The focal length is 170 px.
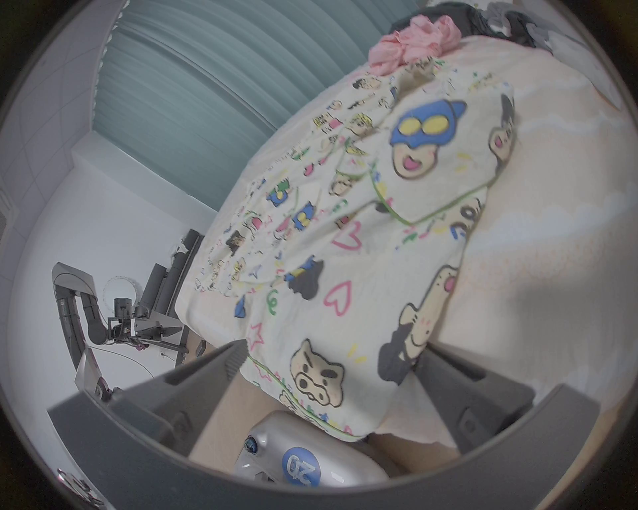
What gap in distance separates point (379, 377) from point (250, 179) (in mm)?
804

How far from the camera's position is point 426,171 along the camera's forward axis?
0.080 m

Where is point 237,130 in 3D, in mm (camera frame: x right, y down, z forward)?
(-782, -1189, 1327)

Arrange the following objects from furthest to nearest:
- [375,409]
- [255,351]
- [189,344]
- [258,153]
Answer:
1. [189,344]
2. [258,153]
3. [255,351]
4. [375,409]

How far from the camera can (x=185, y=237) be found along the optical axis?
1.992 meters

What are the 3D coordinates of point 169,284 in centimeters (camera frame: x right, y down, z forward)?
(-181.2, 35.7, 165.9)

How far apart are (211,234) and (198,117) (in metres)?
1.387

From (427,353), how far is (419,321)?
14 mm

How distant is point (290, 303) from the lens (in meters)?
0.131

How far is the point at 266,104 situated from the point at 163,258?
215.2 centimetres

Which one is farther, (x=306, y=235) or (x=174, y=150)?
(x=174, y=150)

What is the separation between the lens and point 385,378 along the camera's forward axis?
0.067 metres

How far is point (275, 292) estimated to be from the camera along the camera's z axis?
154 millimetres

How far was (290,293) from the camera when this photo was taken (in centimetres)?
13.7

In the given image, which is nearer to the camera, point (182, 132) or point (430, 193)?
point (430, 193)

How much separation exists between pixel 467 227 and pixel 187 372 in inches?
5.28

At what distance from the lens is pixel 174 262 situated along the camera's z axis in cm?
177.6

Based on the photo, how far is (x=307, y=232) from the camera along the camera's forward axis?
16.2 centimetres

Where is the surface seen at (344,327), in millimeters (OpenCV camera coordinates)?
(14, 39, 89)

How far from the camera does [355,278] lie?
9.6 cm

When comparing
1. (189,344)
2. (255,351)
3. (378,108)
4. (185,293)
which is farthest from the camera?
(189,344)

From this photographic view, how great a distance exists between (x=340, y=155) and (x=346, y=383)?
0.699 ft

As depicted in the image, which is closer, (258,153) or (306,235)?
(306,235)
